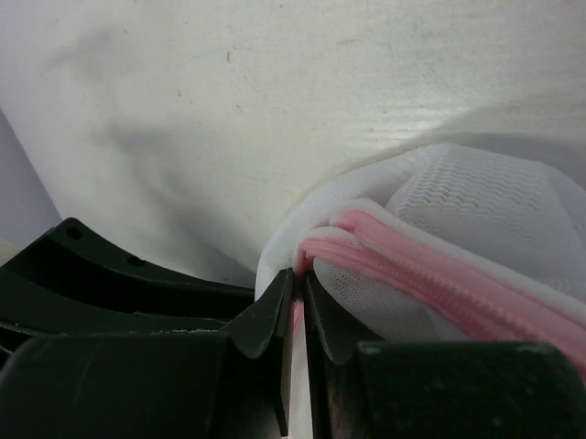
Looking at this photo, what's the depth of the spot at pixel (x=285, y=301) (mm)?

The spot at pixel (x=285, y=301) sits about 106 mm away.

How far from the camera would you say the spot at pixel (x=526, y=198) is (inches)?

The depth is 3.1 in.

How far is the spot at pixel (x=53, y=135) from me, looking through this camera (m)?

That's 0.367 m.

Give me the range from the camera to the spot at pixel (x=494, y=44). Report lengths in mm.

72 mm, roughly.

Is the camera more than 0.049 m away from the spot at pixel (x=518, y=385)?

No.

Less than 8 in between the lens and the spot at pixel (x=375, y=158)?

Yes.

